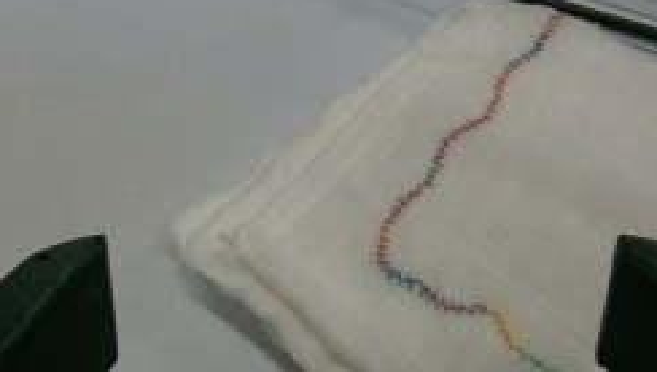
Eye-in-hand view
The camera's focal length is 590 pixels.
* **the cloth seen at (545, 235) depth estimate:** 16 centimeters
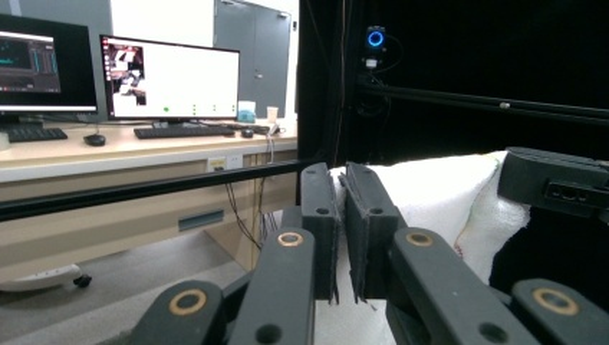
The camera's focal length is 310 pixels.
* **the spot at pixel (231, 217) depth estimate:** 153 centimeters
